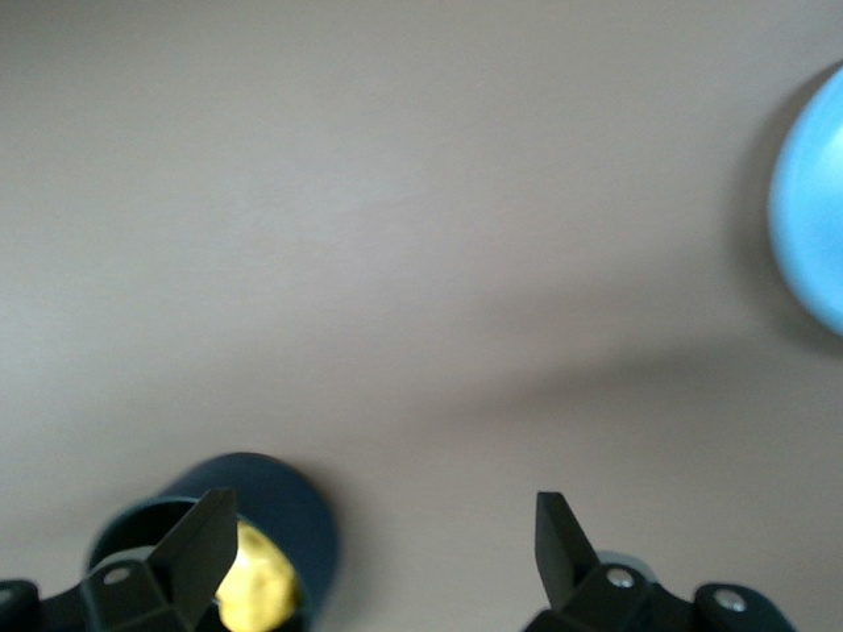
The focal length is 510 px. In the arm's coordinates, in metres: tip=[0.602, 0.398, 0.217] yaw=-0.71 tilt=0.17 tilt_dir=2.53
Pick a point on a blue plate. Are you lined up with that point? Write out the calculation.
Blue plate: pixel (806, 190)
Spot straight below the gripper: (457, 358)
Gap right in the image: about 0.223 m
Gap up in the image: about 0.115 m
Image right, in the arm's axes = (cos(yaw), sin(yaw)) = (cos(-0.71), sin(-0.71)) = (0.758, -0.652)
Image up, in the arm's axes = (-sin(yaw), cos(yaw)) = (0.652, 0.758)
Move = gap right * image right + gap up * image up = 0.223 * (0.758, -0.652) + 0.115 * (0.652, 0.758) = (0.244, -0.058) m
New position = tip + move = (0.602, 0.398) + (0.244, -0.058) = (0.846, 0.340) m
Length of the move = sqrt(0.244^2 + (-0.058)^2) = 0.251 m
Lined up (within 0.02 m)? 0.251 >= 0.02, so no
